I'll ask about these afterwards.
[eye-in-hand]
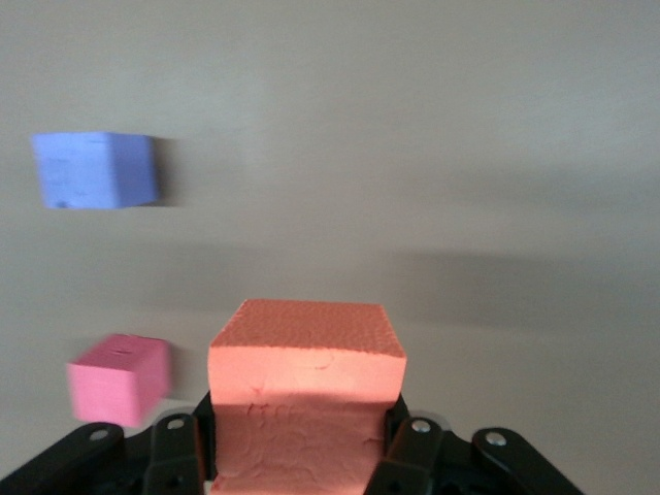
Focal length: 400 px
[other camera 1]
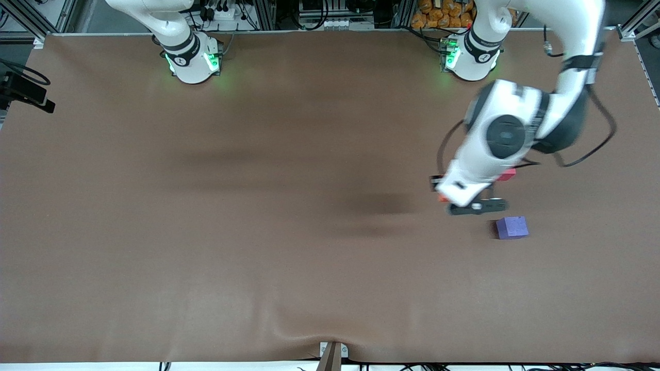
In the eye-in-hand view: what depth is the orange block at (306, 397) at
12.6 centimeters.
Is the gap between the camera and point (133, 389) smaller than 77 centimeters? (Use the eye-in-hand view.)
Yes.
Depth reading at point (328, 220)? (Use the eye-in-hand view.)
35.5 centimeters.
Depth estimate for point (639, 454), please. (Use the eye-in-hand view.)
37.9 centimeters.
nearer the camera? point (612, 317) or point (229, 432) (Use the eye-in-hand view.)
Point (229, 432).
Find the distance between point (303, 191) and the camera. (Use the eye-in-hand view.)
35.1 centimeters.
